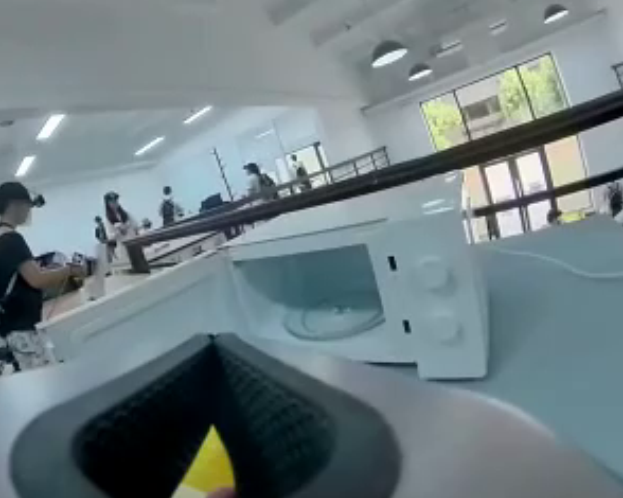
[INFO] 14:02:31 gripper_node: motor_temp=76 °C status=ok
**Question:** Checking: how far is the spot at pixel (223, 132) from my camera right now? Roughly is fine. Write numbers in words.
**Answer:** five hundred four centimetres

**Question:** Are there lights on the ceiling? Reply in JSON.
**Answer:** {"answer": "yes"}

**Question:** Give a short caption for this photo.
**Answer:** Gripper facing an open white microwave

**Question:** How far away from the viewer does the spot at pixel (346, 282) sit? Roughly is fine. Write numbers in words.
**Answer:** eighty centimetres

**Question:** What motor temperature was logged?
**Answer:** 76 °C

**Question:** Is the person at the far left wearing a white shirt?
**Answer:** No, the shirt is black.

